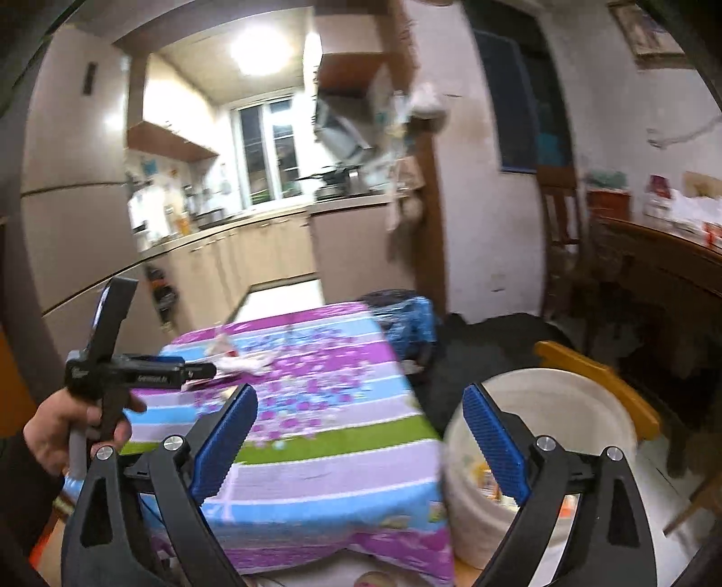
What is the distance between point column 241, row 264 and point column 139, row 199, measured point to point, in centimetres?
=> 132.6 centimetres
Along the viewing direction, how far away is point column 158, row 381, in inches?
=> 7.6 inches
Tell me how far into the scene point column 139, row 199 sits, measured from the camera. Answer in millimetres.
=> 1544 millimetres
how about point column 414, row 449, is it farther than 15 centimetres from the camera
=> yes
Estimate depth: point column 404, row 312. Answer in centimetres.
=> 112.8 centimetres
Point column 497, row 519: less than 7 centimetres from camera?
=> no
